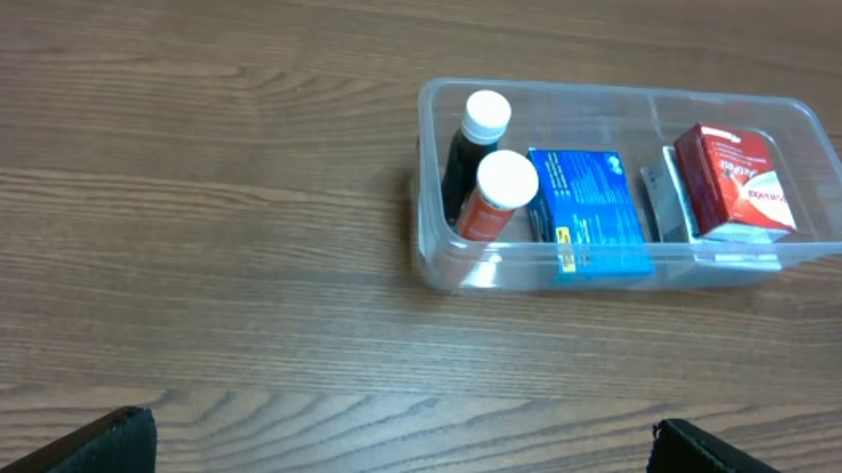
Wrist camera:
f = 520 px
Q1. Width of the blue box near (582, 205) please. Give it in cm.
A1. Approximately 8.2 cm.

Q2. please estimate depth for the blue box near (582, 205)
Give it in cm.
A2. Roughly 40.5 cm.

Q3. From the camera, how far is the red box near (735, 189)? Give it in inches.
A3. Looks like 15.0 in.

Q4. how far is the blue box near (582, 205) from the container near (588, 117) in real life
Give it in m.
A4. Looks like 0.067 m.

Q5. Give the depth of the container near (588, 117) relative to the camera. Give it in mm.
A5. I'd estimate 398 mm.

